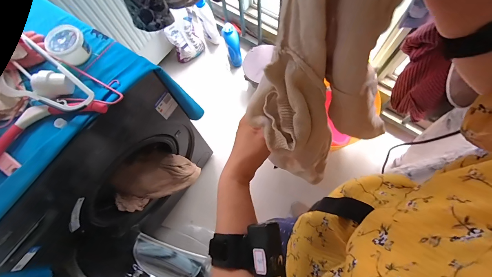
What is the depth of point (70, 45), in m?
0.551
